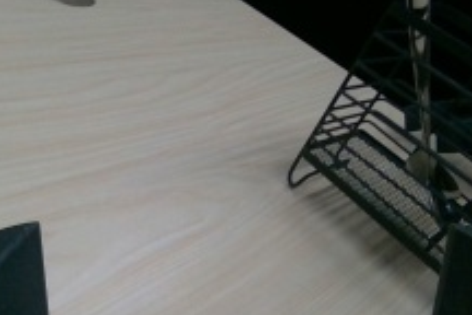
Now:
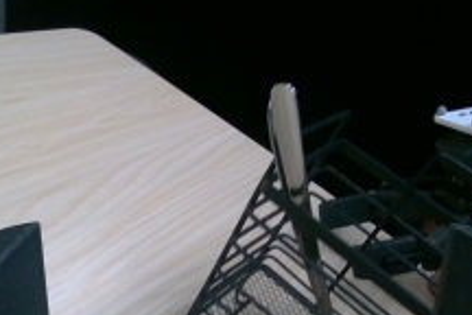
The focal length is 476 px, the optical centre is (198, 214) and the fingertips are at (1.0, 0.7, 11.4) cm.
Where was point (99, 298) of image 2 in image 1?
[225, 141]
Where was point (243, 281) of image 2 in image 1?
[343, 140]
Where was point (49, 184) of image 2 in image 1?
[178, 66]
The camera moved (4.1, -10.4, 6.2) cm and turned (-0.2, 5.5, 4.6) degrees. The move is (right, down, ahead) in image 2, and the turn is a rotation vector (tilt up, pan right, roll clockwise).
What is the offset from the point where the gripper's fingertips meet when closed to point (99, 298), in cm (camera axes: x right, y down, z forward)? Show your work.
Same point in image 1: (225, 141)
Lens distortion: small
With the camera's turn undone = (225, 141) rotated by (0.2, -5.5, -4.6) degrees = (173, 139)
Shift in y = 139 − 298 = -159 px
Pixels from centre = 139 − 214 = -75 px
Depth = (focal length × move down − pixels from centre × move ahead) ÷ shift = (476 × (-10.4) − (-75) × 6.2) ÷ (-159) = (-4950.4 − (-465)) ÷ (-159) = -4485.4 ÷ (-159) = 28.2 cm
Right of the camera = (x − centre x) × depth ÷ focal length = (99 − 198) × 28.2 ÷ 476 = -5.9 cm
Down from the camera = (y − centre y) × depth ÷ focal length = (298 − 214) × 28.2 ÷ 476 = 5.0 cm
From the fingertips = (right, down, depth) − fingertips = (-5.9, 5.0, 28.2) − (1.0, 0.7, 11.4) = (-6.9, 4.3, 16.8) cm
Would closing now pinch that exact spot? no
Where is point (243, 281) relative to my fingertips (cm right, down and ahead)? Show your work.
Same point in image 1: (343, 140)
Lens distortion: small
With the camera's turn undone = (343, 140) rotated by (0.2, -5.5, -4.6) degrees = (288, 131)
Shift in y = 131 − 281 = -150 px
Pixels from centre = 131 − 214 = -83 px
Depth = (focal length × move down − pixels from centre × move ahead) ÷ shift = (476 × (-10.4) − (-83) × 6.2) ÷ (-150) = (-4950.4 − (-514.6)) ÷ (-150) = -4435.8 ÷ (-150) = 29.6 cm
Right of the camera = (x − centre x) × depth ÷ focal length = (243 − 198) × 29.6 ÷ 476 = 2.8 cm
Down from the camera = (y − centre y) × depth ÷ focal length = (281 − 214) × 29.6 ÷ 476 = 4.2 cm
From the fingertips = (right, down, depth) − fingertips = (2.8, 4.2, 29.6) − (1.0, 0.7, 11.4) = (1.8, 3.5, 18.2) cm
Would closing now pinch that exact spot? no
